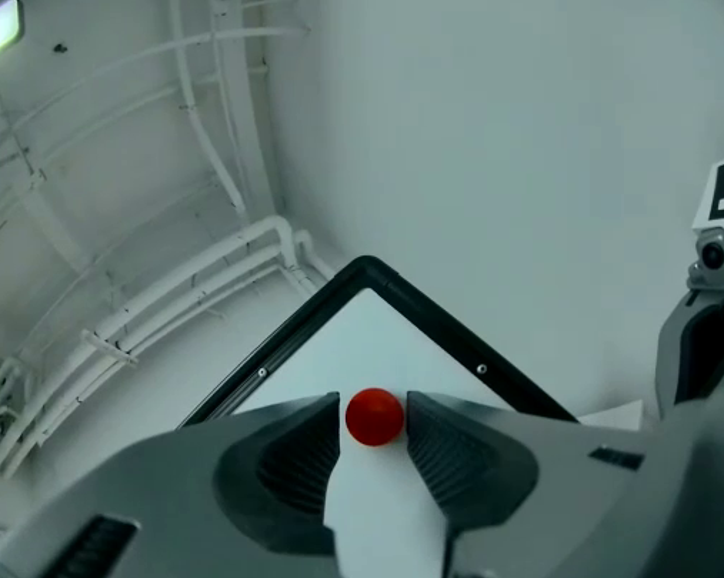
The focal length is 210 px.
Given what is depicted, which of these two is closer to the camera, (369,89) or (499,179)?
(499,179)

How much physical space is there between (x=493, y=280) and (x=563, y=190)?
19.15 inches

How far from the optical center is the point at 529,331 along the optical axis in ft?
2.842

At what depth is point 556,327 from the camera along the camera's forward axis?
2.442ft

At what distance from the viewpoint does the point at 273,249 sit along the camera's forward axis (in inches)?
53.79

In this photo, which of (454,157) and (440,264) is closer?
(454,157)

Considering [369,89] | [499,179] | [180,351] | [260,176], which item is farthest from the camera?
[260,176]

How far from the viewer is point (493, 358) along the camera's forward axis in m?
0.102

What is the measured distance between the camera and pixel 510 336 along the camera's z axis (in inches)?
38.04

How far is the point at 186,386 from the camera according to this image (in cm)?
105.6

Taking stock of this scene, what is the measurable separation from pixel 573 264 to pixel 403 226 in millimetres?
813

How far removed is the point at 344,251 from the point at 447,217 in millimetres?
972

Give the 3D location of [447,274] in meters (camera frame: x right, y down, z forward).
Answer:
(0.452, -0.076, 1.086)

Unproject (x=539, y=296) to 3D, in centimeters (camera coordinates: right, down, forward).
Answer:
(74.9, 3.2, 75.3)

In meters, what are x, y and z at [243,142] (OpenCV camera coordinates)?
(-0.851, -1.039, 1.255)

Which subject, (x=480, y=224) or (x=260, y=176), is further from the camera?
(x=260, y=176)

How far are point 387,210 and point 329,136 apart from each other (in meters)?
0.596

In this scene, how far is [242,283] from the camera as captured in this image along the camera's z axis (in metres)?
1.365

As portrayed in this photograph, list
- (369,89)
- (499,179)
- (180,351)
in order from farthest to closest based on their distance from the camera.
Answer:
1. (180,351)
2. (369,89)
3. (499,179)

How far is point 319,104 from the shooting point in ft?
3.426

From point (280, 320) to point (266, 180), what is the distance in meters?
1.153

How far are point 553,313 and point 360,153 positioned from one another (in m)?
1.227

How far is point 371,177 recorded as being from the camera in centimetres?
110.0
